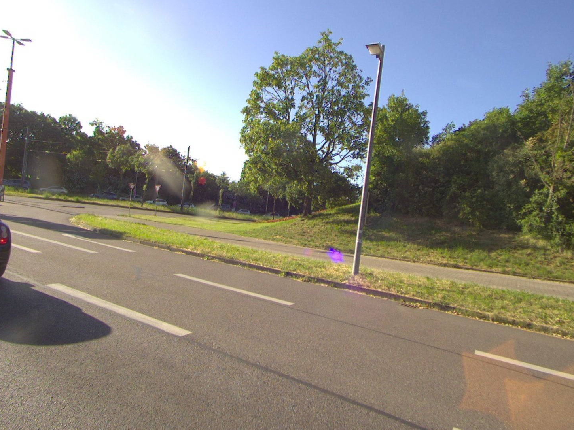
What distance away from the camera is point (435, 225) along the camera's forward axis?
20089 mm

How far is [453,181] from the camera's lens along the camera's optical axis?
20783mm

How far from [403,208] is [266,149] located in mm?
8166

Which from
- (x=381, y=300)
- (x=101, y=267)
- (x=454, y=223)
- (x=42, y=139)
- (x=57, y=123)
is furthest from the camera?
(x=57, y=123)

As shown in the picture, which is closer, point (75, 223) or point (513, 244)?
point (513, 244)

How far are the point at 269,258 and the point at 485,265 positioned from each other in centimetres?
851

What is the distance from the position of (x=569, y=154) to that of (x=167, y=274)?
15796mm

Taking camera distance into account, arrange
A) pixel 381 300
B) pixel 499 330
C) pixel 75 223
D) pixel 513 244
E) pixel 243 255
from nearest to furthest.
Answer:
1. pixel 499 330
2. pixel 381 300
3. pixel 243 255
4. pixel 513 244
5. pixel 75 223

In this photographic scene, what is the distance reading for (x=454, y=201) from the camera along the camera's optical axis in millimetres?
20815

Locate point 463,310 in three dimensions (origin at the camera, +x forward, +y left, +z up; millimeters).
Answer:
(8788, -3784, -1998)

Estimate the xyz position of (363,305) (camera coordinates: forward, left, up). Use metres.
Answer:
(8.36, -1.59, -1.83)

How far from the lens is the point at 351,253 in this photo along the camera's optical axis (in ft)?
57.7

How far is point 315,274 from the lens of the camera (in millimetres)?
10705

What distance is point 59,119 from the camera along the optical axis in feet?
236

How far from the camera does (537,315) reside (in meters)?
8.65

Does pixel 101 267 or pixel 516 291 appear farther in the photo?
pixel 516 291

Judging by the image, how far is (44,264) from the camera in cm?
761

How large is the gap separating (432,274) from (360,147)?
1148cm

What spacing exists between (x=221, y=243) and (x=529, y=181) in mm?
14262

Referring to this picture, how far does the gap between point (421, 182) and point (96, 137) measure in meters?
69.3

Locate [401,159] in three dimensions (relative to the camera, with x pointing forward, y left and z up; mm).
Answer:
(21803, -6158, 2891)

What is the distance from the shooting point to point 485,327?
7.78 m

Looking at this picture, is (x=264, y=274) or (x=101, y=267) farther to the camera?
(x=264, y=274)
